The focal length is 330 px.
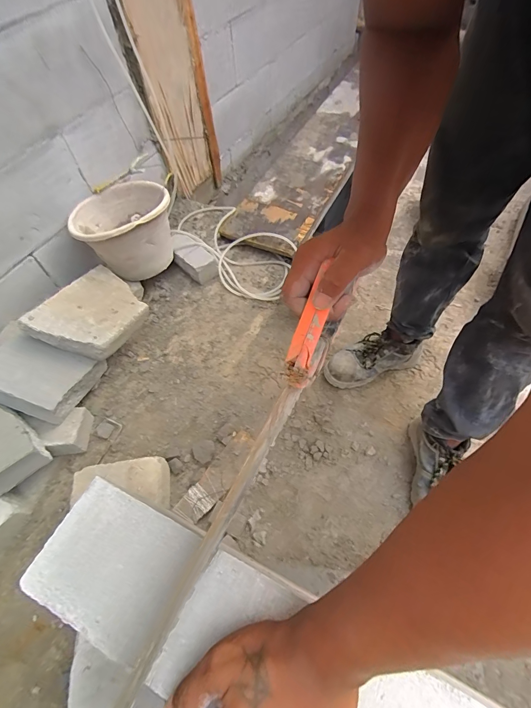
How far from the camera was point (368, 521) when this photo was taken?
2.515 feet

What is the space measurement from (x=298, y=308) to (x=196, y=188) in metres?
1.415

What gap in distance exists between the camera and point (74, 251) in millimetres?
1072

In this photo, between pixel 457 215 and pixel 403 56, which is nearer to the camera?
pixel 403 56

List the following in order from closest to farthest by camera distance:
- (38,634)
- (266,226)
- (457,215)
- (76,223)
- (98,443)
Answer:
(457,215) < (38,634) < (98,443) < (76,223) < (266,226)

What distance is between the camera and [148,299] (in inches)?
44.70

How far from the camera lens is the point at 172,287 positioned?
3.841 ft

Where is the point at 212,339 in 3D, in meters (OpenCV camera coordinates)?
(-0.165, -0.045, 1.038)

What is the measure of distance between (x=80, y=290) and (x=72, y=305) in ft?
0.197

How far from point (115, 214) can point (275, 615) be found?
119.2 cm

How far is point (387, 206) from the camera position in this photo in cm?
31.8

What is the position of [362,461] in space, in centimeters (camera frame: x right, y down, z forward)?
(23.4, 26.0, 81.0)

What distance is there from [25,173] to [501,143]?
1047mm

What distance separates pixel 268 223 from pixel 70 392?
869 mm

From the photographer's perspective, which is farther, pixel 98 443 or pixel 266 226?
pixel 266 226

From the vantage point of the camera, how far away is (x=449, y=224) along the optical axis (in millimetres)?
557

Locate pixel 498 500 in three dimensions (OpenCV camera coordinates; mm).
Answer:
(93, 58, 133)

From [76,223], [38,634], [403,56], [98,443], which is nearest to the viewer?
[403,56]

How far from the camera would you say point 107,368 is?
0.993 meters

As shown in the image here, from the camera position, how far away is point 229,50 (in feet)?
4.564

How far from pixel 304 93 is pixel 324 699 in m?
2.775

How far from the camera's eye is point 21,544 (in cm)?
79.2

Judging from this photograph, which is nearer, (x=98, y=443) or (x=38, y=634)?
(x=38, y=634)
